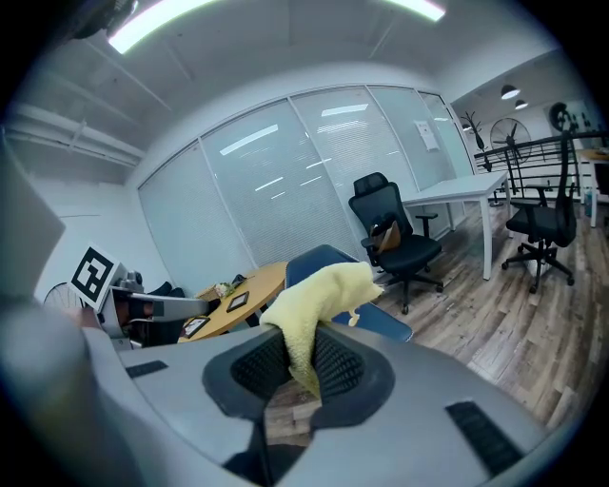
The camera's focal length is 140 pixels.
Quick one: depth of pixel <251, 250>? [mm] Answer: Somewhere near 1362 mm.
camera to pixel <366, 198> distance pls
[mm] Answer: Estimated at 1285 mm.
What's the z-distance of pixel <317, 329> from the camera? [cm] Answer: It's roughly 9.0 cm from the lens.
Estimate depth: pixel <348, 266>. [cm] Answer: Looks like 11.6 cm.
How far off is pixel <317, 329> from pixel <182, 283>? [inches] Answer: It comes to 76.1 in.
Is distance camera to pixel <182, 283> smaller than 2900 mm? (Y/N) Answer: Y.
